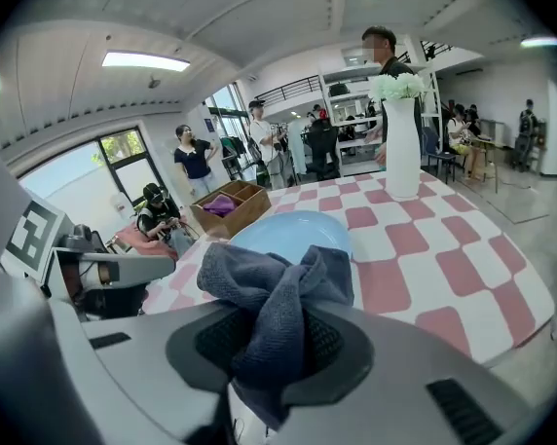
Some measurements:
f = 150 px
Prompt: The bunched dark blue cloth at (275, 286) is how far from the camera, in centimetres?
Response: The bunched dark blue cloth at (275, 286) lies at roughly 9.5cm from the camera.

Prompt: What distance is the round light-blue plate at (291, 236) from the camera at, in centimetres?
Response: In this image, the depth of the round light-blue plate at (291, 236) is roughly 32.3cm.

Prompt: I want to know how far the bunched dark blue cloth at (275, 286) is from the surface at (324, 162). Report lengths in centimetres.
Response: The distance from the bunched dark blue cloth at (275, 286) to the surface at (324, 162) is 238.1cm.

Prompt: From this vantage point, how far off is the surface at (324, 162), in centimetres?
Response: Relative to the camera, the surface at (324, 162) sits at a depth of 214.3cm.

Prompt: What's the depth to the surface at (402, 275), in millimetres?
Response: The estimated depth of the surface at (402, 275) from the camera is 171mm.

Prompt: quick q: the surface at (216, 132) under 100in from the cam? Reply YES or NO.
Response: NO

